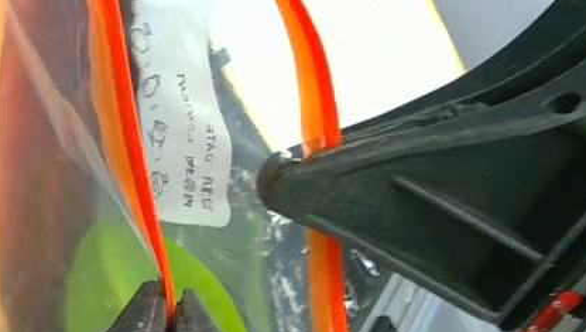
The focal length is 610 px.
Taking depth into account, what's the distance between the point at 288,190 and the point at 37,125 in cm? Use a full sentence.
The estimated distance from the point at 37,125 to the point at 288,190 is 7.4 cm.
Does the point at 534,286 appear deeper in the image than the point at 37,125?
yep
What's the distance from my viewpoint to the point at 288,190 in cm? Use a full sentence.
The distance between the lens and the point at 288,190 is 17.5 cm.
Please tell me the depth of the point at 317,225 as seen from the camera. Use cm. Use a full sentence.
The z-distance from the camera to the point at 317,225 is 18.1 cm.
What's the range from the camera to the point at 57,143 in cm? Use a full sentence.
The point at 57,143 appears at a camera distance of 16.7 cm.
Any idea how far the point at 317,225 is from the point at 353,211 in cm? Use a full sentence.
The Euclidean distance from the point at 317,225 to the point at 353,211 measures 1.1 cm.
Does the point at 353,211 fall at a range of less than 24 cm from the camera?
yep
